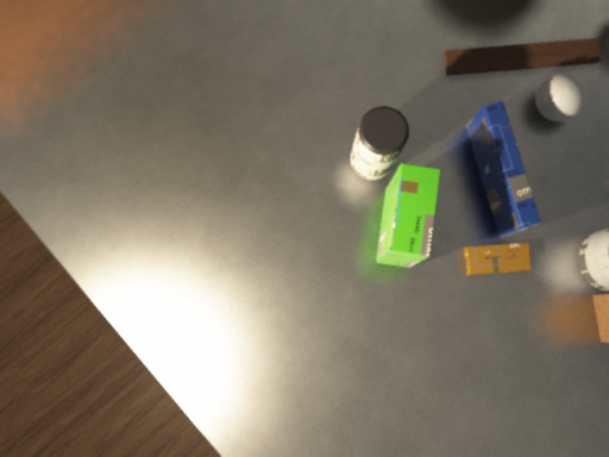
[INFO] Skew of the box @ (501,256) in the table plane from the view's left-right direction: 4°
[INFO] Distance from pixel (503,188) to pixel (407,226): 150 millimeters
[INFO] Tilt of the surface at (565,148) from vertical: 90°
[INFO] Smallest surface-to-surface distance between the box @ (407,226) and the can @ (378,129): 14 millimeters
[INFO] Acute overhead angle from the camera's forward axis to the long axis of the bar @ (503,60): 84°
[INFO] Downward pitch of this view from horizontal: 82°
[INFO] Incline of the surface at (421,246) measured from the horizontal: 1°
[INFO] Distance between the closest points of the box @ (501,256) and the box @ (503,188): 9 millimeters
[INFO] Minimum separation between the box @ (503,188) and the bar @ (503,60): 63 millimeters
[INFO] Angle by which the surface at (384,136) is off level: 0°
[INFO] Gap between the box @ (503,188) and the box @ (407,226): 79 millimeters
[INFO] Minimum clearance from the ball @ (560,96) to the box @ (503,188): 62 millimeters
